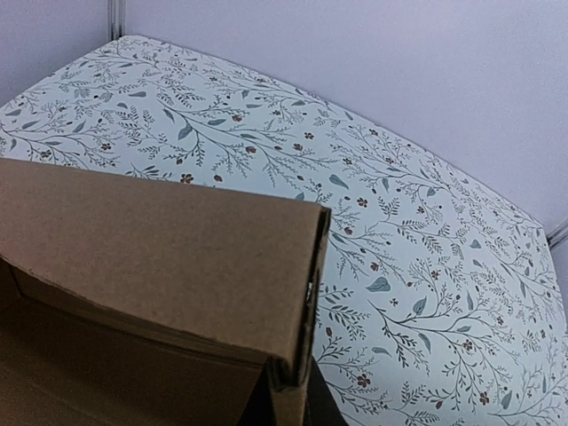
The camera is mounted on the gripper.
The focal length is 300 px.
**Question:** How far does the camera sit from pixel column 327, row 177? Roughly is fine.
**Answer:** about 42 centimetres

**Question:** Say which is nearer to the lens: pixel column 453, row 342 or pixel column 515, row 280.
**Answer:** pixel column 453, row 342

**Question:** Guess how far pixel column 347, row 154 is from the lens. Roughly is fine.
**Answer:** about 47 centimetres

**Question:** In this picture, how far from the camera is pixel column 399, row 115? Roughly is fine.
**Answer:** about 54 centimetres

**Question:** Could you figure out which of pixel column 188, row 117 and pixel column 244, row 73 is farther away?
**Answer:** pixel column 244, row 73

